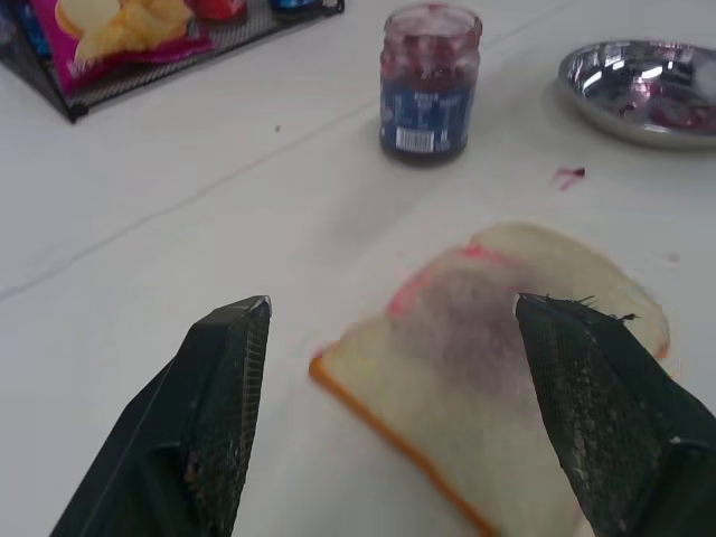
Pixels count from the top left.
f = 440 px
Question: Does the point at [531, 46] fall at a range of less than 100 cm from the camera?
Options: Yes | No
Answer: Yes

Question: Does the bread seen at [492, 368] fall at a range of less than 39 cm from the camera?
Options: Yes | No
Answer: Yes

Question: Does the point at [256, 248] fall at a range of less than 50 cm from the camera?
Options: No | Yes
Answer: Yes

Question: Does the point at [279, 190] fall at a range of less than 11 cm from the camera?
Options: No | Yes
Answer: No

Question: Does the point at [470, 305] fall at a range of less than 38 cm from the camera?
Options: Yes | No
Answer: Yes

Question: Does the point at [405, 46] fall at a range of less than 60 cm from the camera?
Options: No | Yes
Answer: Yes

